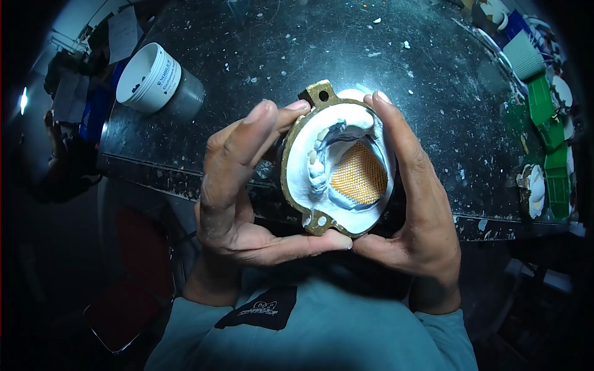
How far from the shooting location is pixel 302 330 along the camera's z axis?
0.17m

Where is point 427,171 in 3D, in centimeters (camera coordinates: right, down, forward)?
(8.5, -0.5, 10.7)

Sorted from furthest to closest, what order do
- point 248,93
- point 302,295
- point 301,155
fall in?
point 302,295 > point 248,93 > point 301,155

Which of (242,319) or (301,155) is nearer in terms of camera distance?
(301,155)

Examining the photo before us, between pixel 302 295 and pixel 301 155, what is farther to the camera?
pixel 302 295

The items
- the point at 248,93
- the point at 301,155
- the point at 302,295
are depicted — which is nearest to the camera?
the point at 301,155

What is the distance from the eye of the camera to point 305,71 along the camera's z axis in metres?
0.19

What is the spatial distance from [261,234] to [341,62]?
200mm

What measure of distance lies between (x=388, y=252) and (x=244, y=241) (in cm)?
11.6

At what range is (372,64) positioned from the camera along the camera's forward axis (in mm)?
184

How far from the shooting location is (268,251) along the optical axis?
13.4 centimetres

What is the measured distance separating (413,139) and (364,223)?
7.8 cm

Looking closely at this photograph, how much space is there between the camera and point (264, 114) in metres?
0.07

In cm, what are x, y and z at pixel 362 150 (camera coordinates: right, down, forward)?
(4.9, -2.3, 14.4)

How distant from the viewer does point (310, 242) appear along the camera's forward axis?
0.13 m

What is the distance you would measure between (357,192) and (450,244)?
0.10m

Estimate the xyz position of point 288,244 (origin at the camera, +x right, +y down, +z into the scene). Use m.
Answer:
(-0.009, 0.049, 0.134)

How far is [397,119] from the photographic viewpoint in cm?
10.3

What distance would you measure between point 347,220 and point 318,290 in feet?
0.58

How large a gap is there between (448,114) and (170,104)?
0.37 m

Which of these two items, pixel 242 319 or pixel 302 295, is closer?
pixel 242 319

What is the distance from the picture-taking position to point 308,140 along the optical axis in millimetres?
106

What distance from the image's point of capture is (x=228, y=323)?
18.4 centimetres
